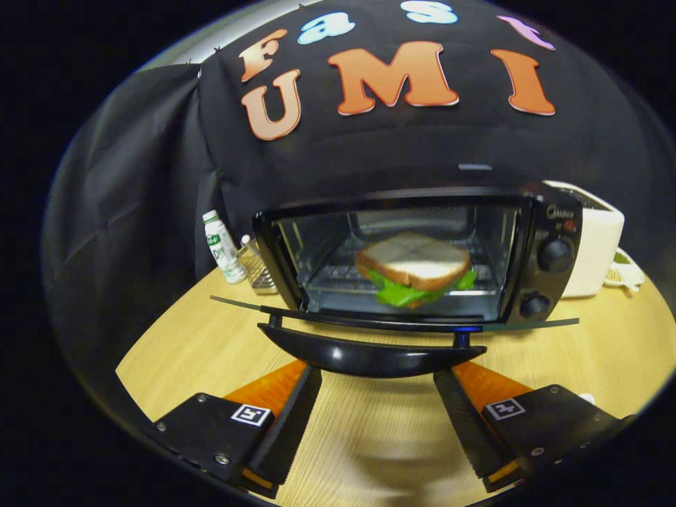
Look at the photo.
more remote of the toaster oven at [406, 253] and the handle at [372, 355] - The toaster oven
point-to-point distance the toaster oven at [406, 253]–the handle at [372, 355] - 164 millimeters
more remote of pixel [396, 90] and pixel [285, 129] - Pixel [285, 129]
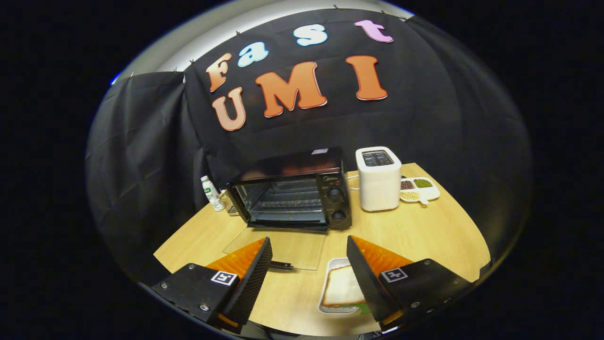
more remote of the counter at [424, 236] and pixel [301, 61] - Pixel [301, 61]
point-to-point distance the counter at [424, 236]–pixel [301, 61] - 942 millimeters
more remote of pixel [303, 222] and pixel [317, 283] - Pixel [303, 222]
